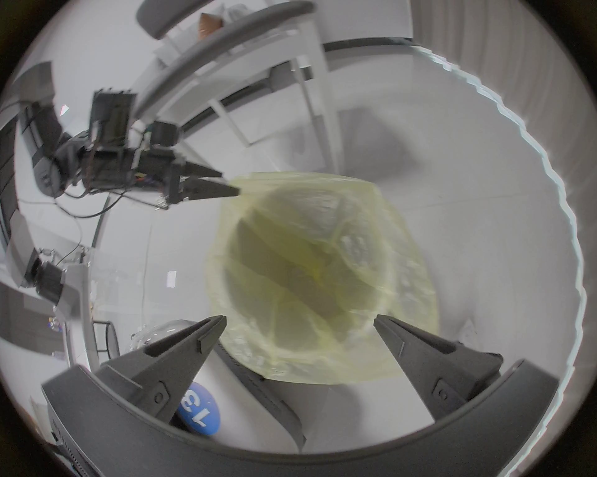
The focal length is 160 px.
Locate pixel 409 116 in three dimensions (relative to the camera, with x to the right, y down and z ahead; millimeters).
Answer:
(451, -494, 468)

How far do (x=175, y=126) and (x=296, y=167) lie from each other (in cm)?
44.7

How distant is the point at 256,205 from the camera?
0.234m

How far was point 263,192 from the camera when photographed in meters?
0.222

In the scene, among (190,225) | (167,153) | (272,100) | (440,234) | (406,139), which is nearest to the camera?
(167,153)

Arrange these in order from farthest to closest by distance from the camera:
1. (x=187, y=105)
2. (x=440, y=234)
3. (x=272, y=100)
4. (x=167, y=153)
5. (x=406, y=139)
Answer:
1. (x=272, y=100)
2. (x=406, y=139)
3. (x=440, y=234)
4. (x=187, y=105)
5. (x=167, y=153)

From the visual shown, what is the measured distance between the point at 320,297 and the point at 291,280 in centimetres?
8.1

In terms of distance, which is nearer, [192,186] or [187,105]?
[192,186]

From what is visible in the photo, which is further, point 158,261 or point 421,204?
point 158,261

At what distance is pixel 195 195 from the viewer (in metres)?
0.167

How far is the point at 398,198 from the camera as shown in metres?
0.397

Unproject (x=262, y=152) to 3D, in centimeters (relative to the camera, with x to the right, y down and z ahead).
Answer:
(-15.1, -37.5, 64.1)

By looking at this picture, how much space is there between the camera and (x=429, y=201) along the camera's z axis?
0.363 m

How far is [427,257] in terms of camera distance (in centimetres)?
33.0

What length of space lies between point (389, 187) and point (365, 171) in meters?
0.090

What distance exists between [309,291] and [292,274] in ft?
0.195

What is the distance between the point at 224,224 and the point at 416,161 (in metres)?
0.563

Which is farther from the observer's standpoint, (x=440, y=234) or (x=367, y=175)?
(x=367, y=175)

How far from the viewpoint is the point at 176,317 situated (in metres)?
0.524

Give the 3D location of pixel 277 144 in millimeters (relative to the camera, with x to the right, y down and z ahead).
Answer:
(-84, -399, 625)

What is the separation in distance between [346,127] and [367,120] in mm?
98

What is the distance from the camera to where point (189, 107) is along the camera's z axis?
0.208m

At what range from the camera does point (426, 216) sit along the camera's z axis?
1.169ft
